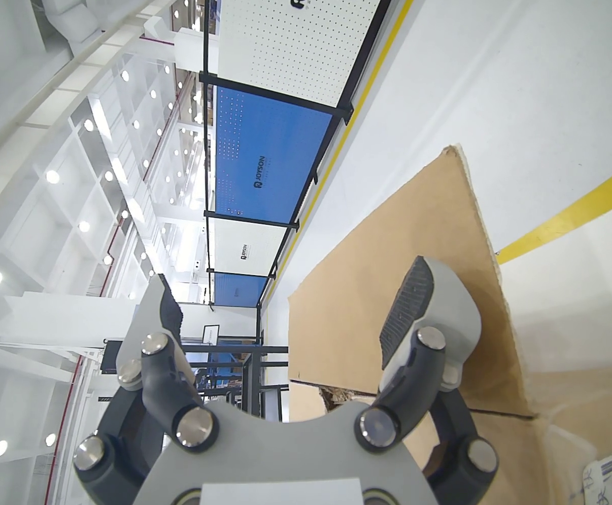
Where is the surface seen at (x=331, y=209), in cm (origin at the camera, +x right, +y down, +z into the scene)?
(21.1, -36.6, 225.0)

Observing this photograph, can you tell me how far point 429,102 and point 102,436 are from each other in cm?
153.1

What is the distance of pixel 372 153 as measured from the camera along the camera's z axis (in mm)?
1663

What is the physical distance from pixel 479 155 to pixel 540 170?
0.24 m

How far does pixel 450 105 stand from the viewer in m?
1.07

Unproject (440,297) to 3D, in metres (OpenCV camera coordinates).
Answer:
(0.046, 0.016, 0.086)

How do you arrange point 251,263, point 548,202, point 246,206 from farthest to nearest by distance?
point 251,263
point 246,206
point 548,202

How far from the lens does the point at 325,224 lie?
7.738ft

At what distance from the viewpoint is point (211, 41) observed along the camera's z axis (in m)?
1.52

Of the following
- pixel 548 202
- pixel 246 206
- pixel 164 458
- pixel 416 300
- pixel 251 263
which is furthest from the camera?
pixel 251 263

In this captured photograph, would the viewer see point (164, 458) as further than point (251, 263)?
No

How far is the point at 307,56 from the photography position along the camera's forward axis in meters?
1.66

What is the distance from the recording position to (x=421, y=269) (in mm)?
99

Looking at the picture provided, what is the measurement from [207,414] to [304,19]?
6.857 feet

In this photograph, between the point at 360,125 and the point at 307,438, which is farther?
the point at 360,125

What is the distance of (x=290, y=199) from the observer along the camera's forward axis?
2783 millimetres

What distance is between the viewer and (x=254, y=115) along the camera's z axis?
6.403ft

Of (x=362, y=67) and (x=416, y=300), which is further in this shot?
(x=362, y=67)

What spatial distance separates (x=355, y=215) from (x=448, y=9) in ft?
4.00

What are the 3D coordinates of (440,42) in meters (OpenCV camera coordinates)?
(0.652, -1.011, 1.127)

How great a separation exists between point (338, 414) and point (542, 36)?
123.5 cm

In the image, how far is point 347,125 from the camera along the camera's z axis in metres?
2.05

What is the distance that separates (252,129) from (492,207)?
185.3cm
